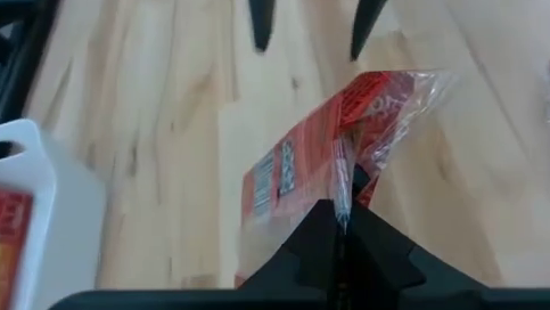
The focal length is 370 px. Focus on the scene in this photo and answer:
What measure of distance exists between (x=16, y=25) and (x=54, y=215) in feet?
1.155

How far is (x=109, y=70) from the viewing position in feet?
1.370

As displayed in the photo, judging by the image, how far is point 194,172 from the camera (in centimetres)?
31.5

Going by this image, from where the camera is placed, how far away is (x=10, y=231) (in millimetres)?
315

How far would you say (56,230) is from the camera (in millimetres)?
260

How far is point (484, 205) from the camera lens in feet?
0.750

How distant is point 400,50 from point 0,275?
0.366 metres

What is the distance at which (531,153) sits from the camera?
0.769ft

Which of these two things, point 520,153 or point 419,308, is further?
point 520,153

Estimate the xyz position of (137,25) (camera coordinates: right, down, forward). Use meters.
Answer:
(-0.162, -0.153, 0.446)

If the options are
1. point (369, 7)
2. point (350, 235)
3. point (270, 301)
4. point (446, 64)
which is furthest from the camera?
point (446, 64)

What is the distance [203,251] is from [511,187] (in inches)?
8.57

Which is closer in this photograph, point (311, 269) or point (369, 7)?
point (311, 269)

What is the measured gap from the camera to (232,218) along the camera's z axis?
0.282 metres

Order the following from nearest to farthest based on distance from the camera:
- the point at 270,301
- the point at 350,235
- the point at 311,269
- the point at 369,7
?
the point at 270,301 < the point at 311,269 < the point at 350,235 < the point at 369,7

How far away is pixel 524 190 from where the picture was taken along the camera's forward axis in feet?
0.737

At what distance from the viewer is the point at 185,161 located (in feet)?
1.060

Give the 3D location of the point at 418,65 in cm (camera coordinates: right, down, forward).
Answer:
(12.0, -7.5, 29.9)

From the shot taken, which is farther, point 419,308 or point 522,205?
point 522,205

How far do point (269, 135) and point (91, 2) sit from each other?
1.175ft

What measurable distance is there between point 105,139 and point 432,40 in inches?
12.36

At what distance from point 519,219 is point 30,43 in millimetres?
541

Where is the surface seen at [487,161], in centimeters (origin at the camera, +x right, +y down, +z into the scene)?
(14.6, 0.4, 24.2)
